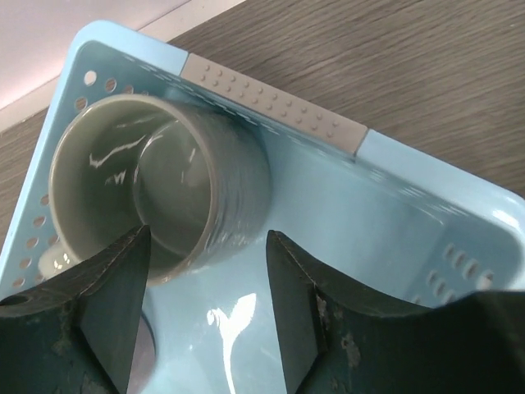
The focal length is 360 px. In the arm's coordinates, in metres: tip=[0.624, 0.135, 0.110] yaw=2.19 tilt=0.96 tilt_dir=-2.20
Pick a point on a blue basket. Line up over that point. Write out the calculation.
Blue basket: pixel (422, 230)
Spot straight below the gripper: (206, 238)
Gap right in the image ≈ 0.087 m
Gap up in the image ≈ 0.000 m
Image right, in the arm's axes = (cos(yaw), sin(yaw)) = (cos(2.19), sin(2.19)) = (-0.580, 0.814)
Image up, in the arm's axes = (-sin(yaw), cos(yaw)) = (-0.814, -0.580)
Move = gap right × image right + gap up × image up = 0.087 × (-0.580, 0.814) + 0.000 × (-0.814, -0.580) = (-0.050, 0.071) m
Goal = tip + move = (0.624, 0.135) + (-0.050, 0.071) = (0.574, 0.206) m
Distance to move = √((-0.050)² + 0.071²) = 0.087 m
Already lined up (within 0.02 m)? 0.087 ≥ 0.02, so no
